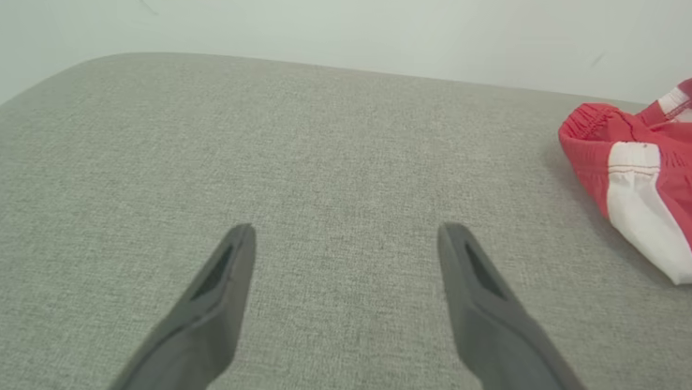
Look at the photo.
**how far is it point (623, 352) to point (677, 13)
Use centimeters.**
53.8 centimeters

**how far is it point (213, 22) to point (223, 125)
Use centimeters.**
32.0 centimeters

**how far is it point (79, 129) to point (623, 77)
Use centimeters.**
62.1 centimeters

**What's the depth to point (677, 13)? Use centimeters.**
55.1 centimeters

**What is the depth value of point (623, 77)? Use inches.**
23.3 inches

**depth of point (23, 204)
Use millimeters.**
244 millimeters

